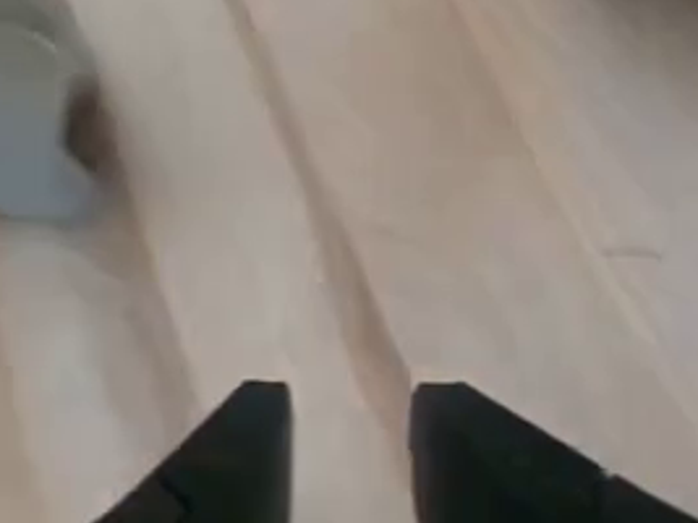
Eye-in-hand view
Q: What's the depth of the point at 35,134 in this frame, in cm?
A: ~20.7 cm
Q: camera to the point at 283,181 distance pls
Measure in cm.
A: ~20.5 cm
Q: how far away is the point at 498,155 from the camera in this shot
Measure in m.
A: ~0.196 m
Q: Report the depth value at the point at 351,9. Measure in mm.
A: ~214 mm
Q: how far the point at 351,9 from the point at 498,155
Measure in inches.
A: ~2.1 in
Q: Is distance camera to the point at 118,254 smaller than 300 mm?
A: yes
